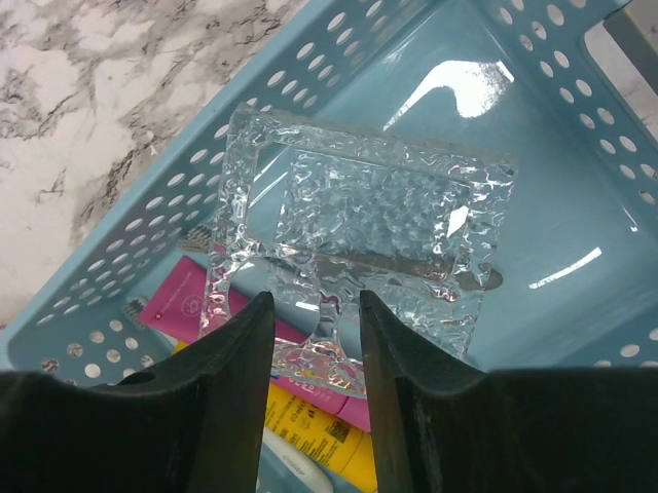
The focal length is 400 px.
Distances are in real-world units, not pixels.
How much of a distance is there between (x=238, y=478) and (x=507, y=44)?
8.20 inches

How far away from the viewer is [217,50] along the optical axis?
0.224 meters

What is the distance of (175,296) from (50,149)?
0.421 feet

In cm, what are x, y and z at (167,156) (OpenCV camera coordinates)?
(-6.3, -3.5, 15.2)

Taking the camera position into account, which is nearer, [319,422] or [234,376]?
[234,376]

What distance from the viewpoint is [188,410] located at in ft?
0.201

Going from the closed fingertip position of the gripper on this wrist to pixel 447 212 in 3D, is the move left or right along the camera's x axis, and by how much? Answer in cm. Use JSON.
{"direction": "right", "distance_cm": 4.6}

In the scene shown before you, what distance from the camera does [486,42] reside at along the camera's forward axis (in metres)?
0.194

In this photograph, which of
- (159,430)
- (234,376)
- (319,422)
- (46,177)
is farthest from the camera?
(46,177)

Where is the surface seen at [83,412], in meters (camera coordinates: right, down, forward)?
(-0.026, 0.017, 0.041)

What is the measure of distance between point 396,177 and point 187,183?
9.5cm

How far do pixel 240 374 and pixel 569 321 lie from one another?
0.194 metres

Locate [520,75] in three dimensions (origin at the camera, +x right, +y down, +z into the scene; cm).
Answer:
(9.2, -8.5, 19.5)

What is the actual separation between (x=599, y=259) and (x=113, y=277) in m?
0.258

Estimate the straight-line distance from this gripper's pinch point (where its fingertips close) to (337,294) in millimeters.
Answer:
8

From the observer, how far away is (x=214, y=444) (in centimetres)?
7.4

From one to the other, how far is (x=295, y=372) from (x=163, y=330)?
114 millimetres

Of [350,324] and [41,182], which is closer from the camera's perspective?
[350,324]

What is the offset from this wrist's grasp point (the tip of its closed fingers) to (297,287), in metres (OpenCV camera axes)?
(-0.007, -0.005, 0.003)

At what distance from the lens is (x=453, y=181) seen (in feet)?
0.448

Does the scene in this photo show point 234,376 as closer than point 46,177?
Yes

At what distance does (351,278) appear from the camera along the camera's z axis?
0.487 ft

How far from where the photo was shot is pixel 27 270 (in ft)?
0.915

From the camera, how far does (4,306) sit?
289mm

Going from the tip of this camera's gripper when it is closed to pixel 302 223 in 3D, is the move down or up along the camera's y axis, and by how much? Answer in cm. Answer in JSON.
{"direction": "up", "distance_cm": 2.9}

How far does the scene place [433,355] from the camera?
0.283 ft

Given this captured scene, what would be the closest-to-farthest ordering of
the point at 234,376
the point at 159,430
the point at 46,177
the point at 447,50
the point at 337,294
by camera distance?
the point at 159,430
the point at 234,376
the point at 337,294
the point at 447,50
the point at 46,177
